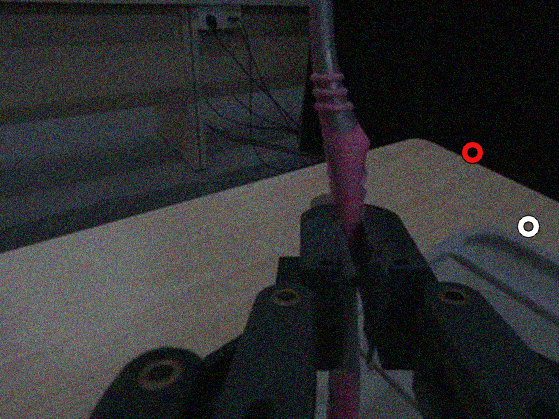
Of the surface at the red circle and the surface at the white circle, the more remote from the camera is the surface at the red circle.
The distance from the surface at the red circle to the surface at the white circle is 71.7 cm.
